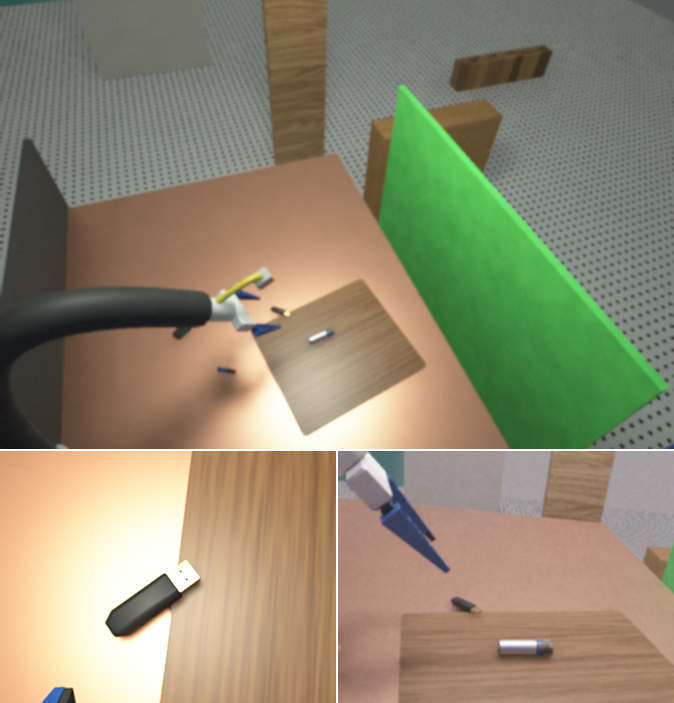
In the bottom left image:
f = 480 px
Q: Given the gripper's current pointing direction, how far ahead of the fingertips is the USB stick at column 150, row 600? Use cm. Roughly is fine.
A: 10
Q: Q: lateral offset of the USB stick at column 150, row 600 from the end effector's fingertips. Use cm. Roughly is fine. Count right as positive.
A: -4
